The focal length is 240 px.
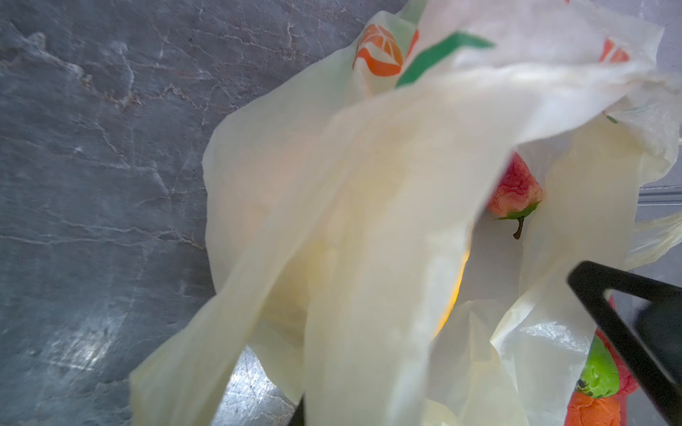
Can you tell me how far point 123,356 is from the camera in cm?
10.5

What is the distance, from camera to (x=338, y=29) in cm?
16.9

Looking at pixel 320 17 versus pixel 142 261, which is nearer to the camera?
pixel 142 261

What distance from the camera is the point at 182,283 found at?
0.12m

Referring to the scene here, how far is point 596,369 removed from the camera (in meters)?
0.24

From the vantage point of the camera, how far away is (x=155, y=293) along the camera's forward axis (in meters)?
0.11

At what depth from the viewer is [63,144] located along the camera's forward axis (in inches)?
3.86

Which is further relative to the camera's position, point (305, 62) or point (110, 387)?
point (305, 62)

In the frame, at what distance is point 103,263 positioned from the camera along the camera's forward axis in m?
0.10

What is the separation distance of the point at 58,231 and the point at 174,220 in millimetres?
39

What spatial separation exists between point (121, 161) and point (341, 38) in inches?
5.87

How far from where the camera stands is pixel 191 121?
0.12 meters

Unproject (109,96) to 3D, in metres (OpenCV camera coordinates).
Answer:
(-0.103, -0.045, 0.106)

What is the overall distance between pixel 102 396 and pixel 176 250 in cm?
6.1

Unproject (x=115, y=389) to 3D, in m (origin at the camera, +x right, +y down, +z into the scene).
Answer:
(-0.097, 0.075, 0.103)

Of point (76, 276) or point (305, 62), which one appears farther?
point (305, 62)

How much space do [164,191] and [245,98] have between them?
6.2 cm
